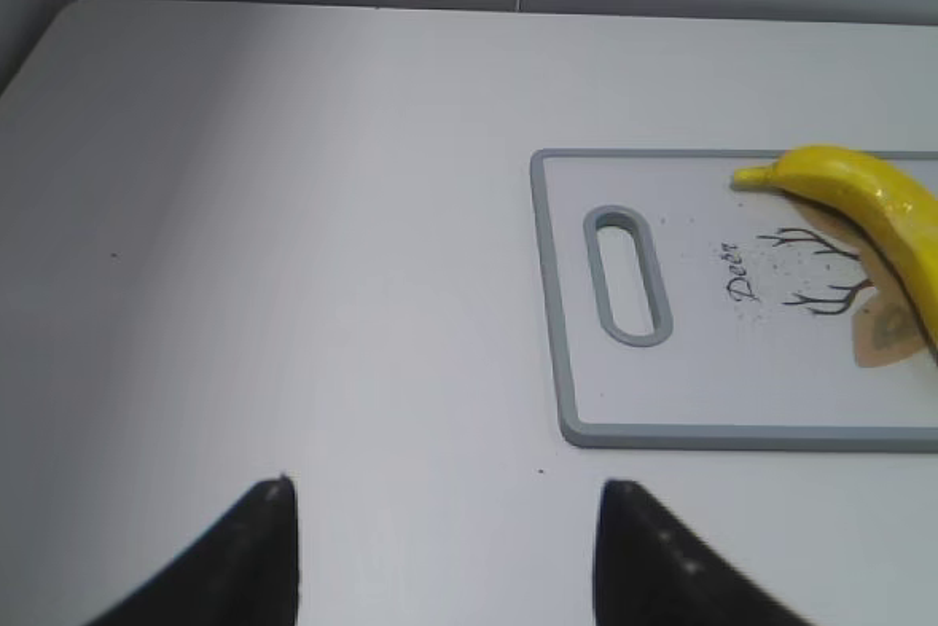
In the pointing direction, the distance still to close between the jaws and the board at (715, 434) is 0.245 meters.
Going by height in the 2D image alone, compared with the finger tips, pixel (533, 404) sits higher.
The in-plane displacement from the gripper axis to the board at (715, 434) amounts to 0.136 meters to the right and 0.111 meters down.
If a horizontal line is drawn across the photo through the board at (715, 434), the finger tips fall below it.
